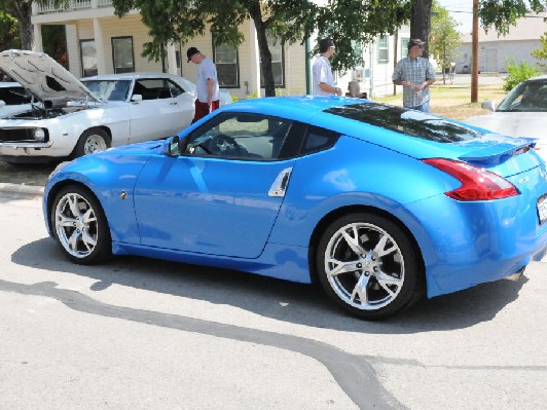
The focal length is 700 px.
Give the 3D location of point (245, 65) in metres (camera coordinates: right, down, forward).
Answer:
(-0.93, -4.59, 22.88)

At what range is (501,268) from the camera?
4289mm

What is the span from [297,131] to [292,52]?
18.6 meters

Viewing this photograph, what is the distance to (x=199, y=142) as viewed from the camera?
17.5 ft

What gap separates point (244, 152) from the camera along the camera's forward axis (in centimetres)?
509

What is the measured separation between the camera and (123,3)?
12805mm

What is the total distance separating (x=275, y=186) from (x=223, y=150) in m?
0.66

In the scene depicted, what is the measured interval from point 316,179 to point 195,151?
1.15 m

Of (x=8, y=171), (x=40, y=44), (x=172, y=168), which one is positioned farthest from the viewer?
(x=40, y=44)

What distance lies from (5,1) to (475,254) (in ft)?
48.5

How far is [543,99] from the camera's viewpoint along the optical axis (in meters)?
9.01

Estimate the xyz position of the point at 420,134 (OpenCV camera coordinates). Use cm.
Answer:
(100, -49, 476)

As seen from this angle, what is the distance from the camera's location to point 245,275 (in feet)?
18.5

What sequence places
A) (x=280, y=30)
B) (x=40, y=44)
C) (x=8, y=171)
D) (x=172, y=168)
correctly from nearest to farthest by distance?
(x=172, y=168), (x=8, y=171), (x=280, y=30), (x=40, y=44)

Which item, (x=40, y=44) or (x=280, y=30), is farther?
(x=40, y=44)

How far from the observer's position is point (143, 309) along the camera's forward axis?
16.2 ft

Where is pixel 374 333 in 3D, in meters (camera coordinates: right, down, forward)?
(0.64, 0.81, 4.39)

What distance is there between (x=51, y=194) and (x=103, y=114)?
16.5ft

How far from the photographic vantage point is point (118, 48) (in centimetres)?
2530

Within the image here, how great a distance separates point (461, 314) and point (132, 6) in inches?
407

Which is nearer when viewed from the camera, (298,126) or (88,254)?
(298,126)

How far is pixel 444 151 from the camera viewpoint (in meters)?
4.44
